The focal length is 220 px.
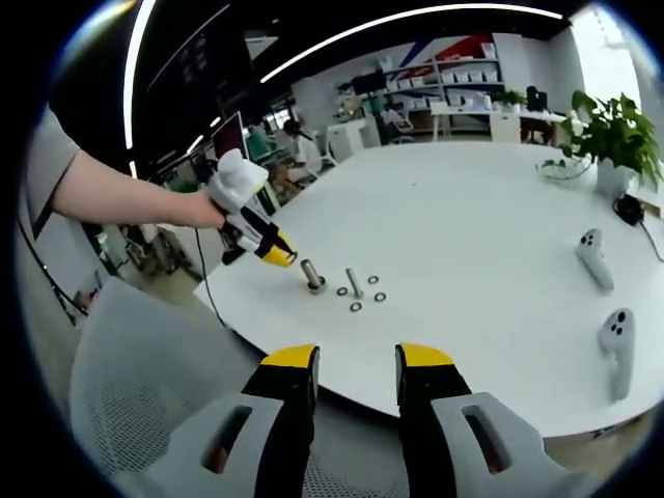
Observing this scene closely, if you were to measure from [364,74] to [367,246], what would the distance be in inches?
233.10

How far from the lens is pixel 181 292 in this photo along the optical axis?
2.166 metres

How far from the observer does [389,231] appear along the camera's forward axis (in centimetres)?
48.3

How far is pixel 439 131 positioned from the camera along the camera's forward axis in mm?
4423

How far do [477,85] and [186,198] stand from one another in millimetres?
5635

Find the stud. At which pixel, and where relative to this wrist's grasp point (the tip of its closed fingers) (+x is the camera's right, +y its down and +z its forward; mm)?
[311,275], offset (-75, -11, 247)

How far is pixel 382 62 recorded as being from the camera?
402.0cm

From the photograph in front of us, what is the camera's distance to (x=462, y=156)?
76.5cm

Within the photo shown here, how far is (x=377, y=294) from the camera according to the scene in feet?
1.156

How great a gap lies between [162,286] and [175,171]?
121.17 inches

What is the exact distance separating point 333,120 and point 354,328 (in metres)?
6.189

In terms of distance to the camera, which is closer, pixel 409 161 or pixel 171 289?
pixel 409 161

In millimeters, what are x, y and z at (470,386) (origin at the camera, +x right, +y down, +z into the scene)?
(141, 158, 189)

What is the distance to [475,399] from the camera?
0.173 feet

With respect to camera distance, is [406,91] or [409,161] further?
[406,91]

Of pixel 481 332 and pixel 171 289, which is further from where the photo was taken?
pixel 171 289

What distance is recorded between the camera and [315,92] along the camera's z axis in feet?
16.217

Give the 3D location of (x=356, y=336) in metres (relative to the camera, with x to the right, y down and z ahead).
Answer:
(0.011, 0.125, 0.300)
